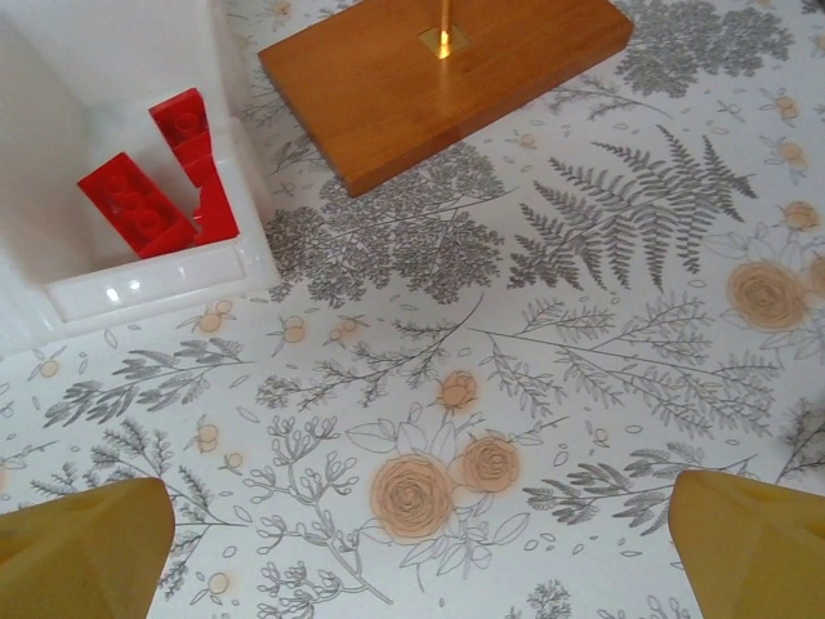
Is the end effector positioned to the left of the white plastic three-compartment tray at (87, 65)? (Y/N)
N

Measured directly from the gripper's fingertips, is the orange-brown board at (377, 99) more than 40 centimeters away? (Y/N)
N

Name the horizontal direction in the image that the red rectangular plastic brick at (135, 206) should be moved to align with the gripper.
right

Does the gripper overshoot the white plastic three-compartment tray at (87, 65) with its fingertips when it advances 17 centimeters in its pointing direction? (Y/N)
N

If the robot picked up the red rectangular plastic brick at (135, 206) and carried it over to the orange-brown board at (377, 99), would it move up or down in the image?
up

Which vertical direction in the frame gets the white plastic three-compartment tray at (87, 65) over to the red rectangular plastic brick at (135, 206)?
down

